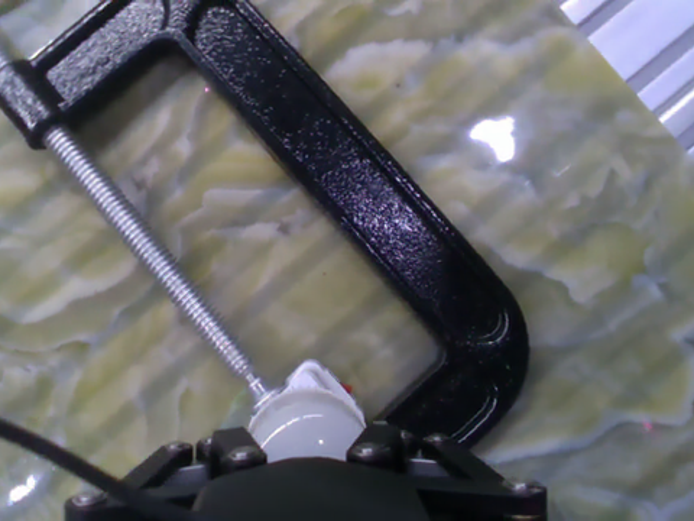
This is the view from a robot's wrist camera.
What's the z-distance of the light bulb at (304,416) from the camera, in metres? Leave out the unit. 0.219
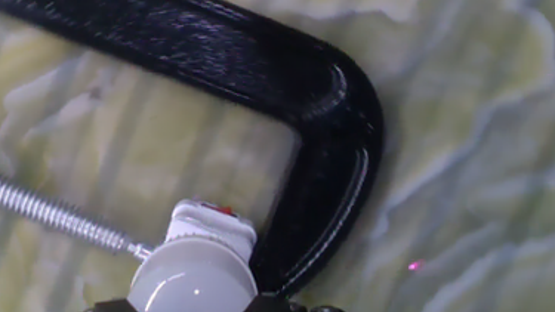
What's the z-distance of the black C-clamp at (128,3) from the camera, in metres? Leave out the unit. 0.316
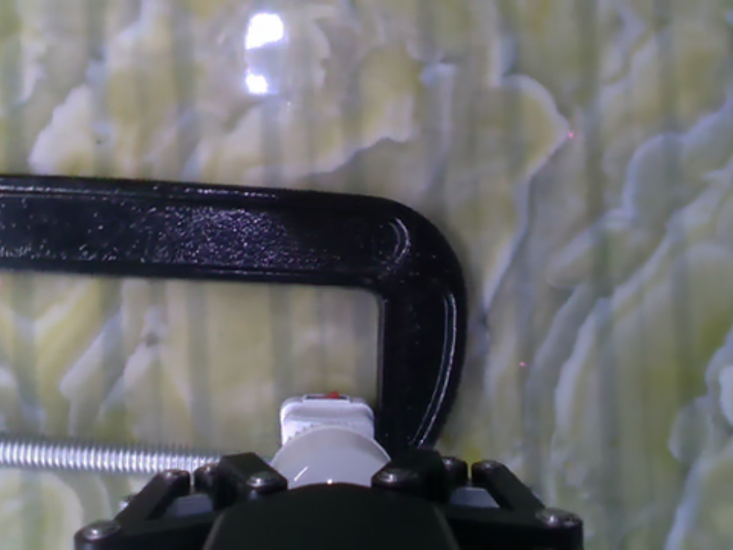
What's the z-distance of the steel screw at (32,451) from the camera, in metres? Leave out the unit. 0.298
